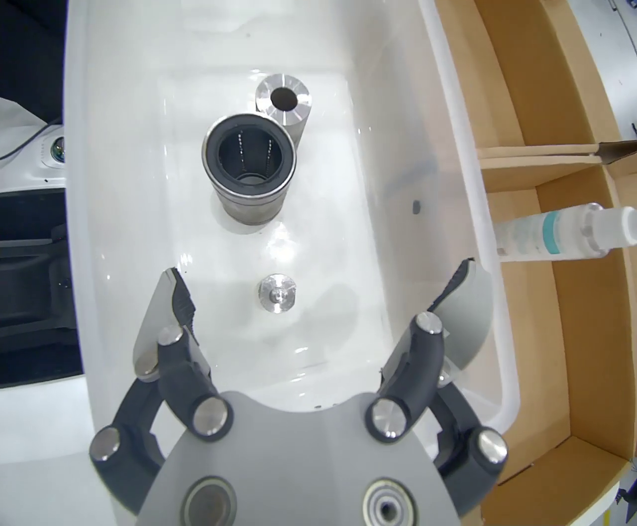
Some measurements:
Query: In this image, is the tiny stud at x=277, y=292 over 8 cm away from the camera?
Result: yes
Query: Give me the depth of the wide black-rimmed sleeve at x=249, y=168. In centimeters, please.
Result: It's about 18.0 cm away.
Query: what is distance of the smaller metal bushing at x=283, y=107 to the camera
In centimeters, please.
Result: The camera is 15.9 cm from the smaller metal bushing at x=283, y=107.
